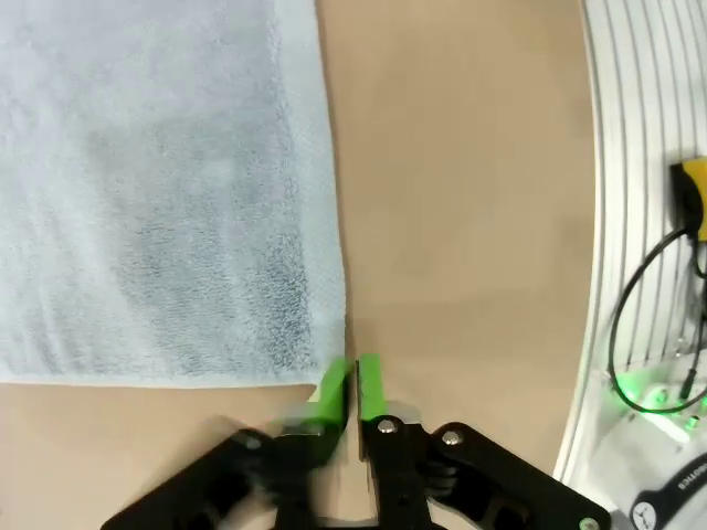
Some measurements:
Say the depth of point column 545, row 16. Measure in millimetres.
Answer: ~157 millimetres
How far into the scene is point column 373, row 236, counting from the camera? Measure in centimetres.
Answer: ~18.0 centimetres
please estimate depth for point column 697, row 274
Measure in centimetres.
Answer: ~34.0 centimetres
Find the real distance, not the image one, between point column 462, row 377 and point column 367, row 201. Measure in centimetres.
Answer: ~10.2 centimetres
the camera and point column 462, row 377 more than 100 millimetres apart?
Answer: yes
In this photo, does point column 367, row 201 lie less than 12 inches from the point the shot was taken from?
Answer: yes
